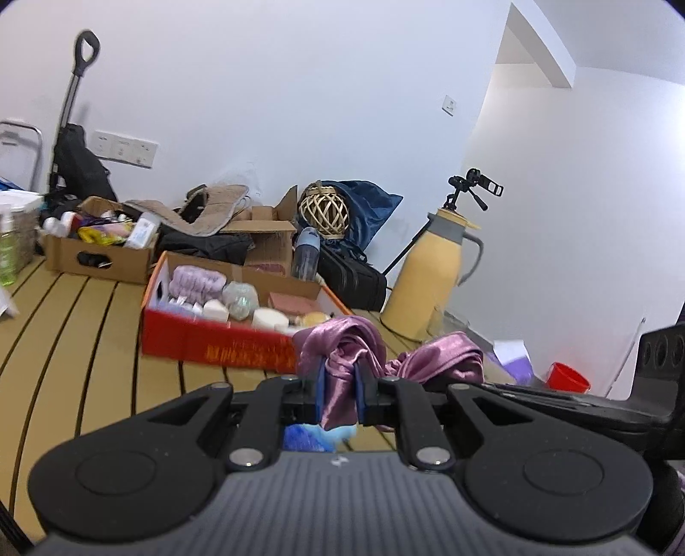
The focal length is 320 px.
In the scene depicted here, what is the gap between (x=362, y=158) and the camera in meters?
1.248

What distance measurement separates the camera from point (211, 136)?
946 mm

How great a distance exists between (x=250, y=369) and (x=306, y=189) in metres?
0.863

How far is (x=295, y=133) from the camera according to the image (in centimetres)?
108.1

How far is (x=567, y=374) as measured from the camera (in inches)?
65.33

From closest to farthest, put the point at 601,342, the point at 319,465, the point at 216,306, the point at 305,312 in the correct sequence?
the point at 319,465
the point at 216,306
the point at 305,312
the point at 601,342

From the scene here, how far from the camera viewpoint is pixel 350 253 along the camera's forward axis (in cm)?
113.0

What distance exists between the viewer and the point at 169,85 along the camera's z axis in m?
0.798

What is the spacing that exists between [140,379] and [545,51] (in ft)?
9.225

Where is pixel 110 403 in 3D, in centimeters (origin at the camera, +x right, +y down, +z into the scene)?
(-23.5, 12.1, 24.7)

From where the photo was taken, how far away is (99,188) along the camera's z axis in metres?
0.662

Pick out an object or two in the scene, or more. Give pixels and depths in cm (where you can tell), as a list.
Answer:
- slatted wooden table [86, 325]: 32.9 cm
- wicker ball [323, 212]: 109.2 cm
- red cup [567, 377]: 162.0 cm
- shiny purple satin cloth [343, 342]

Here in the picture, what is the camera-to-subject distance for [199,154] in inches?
37.55

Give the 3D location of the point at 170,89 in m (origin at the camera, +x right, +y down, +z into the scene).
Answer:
(-0.567, -0.654, 0.806)

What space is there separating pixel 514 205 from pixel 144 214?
8.051ft

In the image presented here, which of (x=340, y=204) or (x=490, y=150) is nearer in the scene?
(x=340, y=204)

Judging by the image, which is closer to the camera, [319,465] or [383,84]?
[319,465]

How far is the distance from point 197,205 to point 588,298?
89.13 inches
